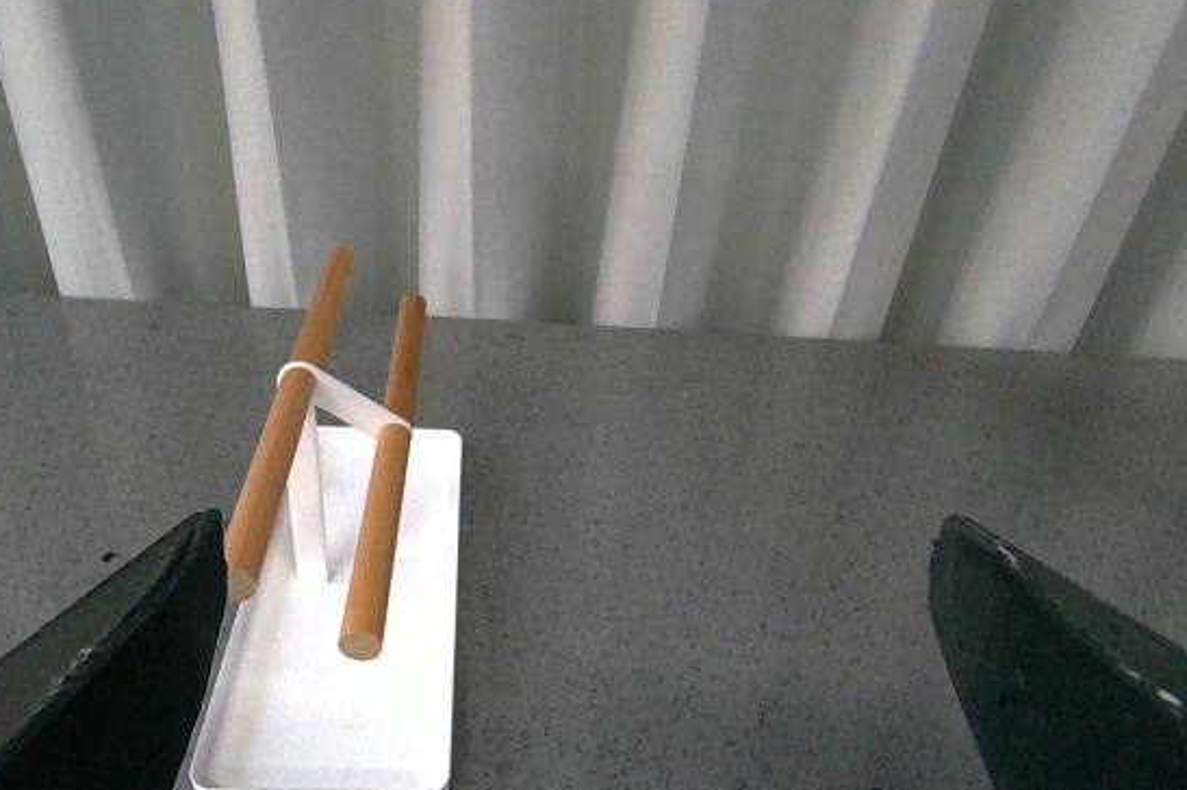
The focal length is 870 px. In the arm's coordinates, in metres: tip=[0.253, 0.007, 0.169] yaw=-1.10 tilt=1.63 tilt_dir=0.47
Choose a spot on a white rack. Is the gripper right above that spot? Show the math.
White rack: at (330, 704)
Going straight down, the gripper lands: below the picture
Offset right in the picture: about -0.073 m
Offset up in the picture: about 0.200 m
Picture right, in the arm's axes = (cos(yaw), sin(yaw)) = (cos(-1.10), sin(-1.10)) = (0.454, -0.891)
Picture up, in the arm's axes = (-sin(yaw), cos(yaw)) = (0.891, 0.454)
Move = offset right * picture right + offset up * picture up = -0.073 * (0.454, -0.891) + 0.200 * (0.891, 0.454) = (0.145, 0.156) m
Target = tip + move = (0.253, 0.007) + (0.145, 0.156) = (0.398, 0.163) m
Distance to move = sqrt(0.145^2 + 0.156^2) = 0.213 m
Lined up (within 0.02 m)? 0.213 >= 0.02, so no
